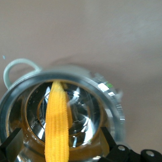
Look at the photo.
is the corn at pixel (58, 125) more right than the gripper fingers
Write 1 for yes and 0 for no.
0
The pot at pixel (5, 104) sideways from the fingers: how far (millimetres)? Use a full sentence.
Lining my fingers up with the pot at pixel (5, 104) takes a sideways move of 102 millimetres left.
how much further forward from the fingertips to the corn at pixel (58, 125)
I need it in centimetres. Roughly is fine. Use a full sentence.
The forward distance from the fingertips along the gripper's pointing direction to the corn at pixel (58, 125) is 6 centimetres.
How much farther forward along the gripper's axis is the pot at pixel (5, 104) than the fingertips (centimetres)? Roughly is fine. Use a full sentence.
Counting only the direction the gripper points, the pot at pixel (5, 104) is ahead of the jaw tips by 7 centimetres.
